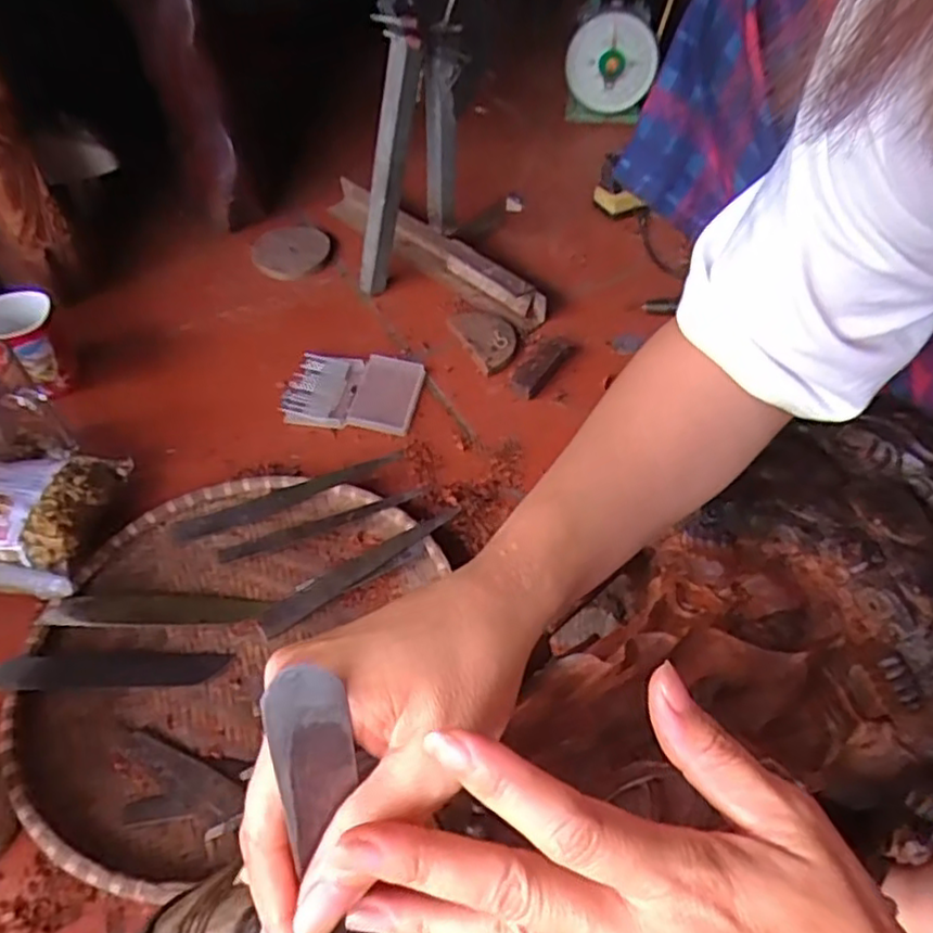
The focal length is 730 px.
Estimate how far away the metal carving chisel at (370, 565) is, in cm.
61.6
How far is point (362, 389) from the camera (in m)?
0.757
